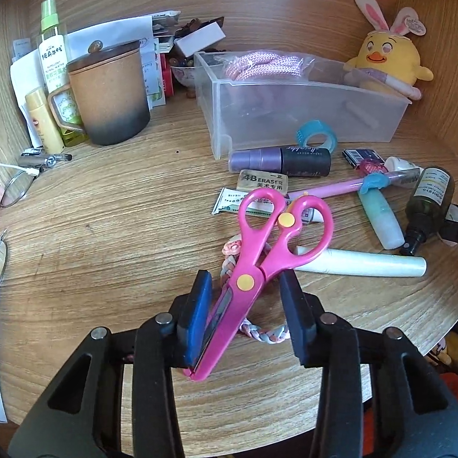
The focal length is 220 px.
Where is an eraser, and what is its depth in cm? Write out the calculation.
Position in the image: (250, 180)
Opposite edges: (238, 179), (287, 185)
Size in pixels = √((287 − 238)² + (185 − 179)²) = 49 px
Real size ≈ 3.9 cm
Distance = focal length × real size / size in pixels = 220 × 3.9 / 49 = 17.5 cm
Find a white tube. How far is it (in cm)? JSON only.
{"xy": [333, 261], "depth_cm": 13.0}
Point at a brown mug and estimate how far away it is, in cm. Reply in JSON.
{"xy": [106, 78], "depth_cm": 15.6}
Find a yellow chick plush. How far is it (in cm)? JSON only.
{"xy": [389, 57], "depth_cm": 27.8}
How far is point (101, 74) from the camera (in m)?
0.149
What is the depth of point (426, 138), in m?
0.306
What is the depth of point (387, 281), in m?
0.134
